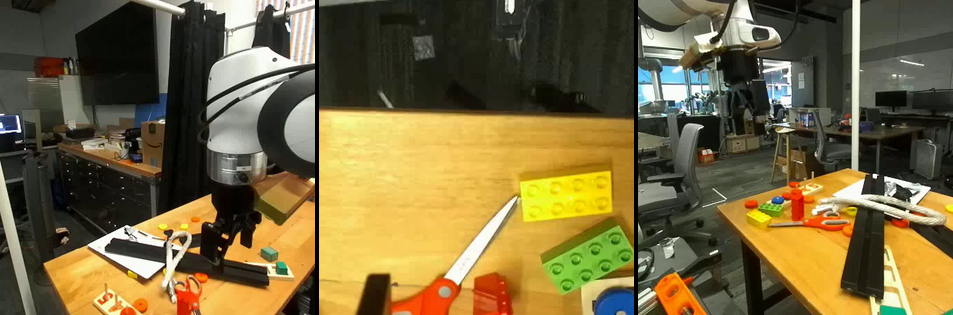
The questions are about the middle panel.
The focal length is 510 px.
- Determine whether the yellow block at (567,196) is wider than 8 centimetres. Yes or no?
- no
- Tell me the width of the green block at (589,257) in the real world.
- 3.7 centimetres
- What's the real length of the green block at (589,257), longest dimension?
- 6.6 centimetres
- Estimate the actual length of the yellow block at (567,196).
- 6.5 centimetres
